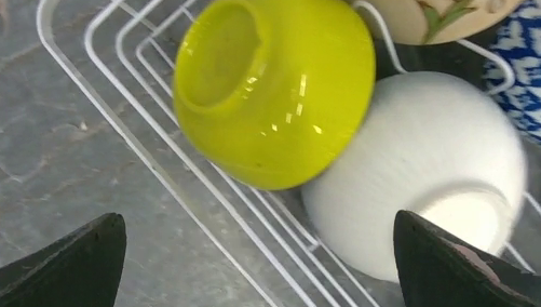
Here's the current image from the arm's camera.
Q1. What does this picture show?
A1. A lime-green bowl and a white bowl rest upside down in a white wire rack on a grey surface, with parts of other patterned items at the upper right and dark gripper tips at the bottom.

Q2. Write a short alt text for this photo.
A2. Overturned bowls in a white wire rack, seen from above a robot gripper.

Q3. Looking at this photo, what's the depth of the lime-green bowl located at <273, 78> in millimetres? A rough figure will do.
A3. Roughly 204 millimetres

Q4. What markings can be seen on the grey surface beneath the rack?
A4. It has lighter and brownish veins running across it, like marble or stone.

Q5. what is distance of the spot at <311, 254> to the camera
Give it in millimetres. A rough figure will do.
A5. Roughly 331 millimetres

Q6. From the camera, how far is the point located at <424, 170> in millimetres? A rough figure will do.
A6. Roughly 207 millimetres

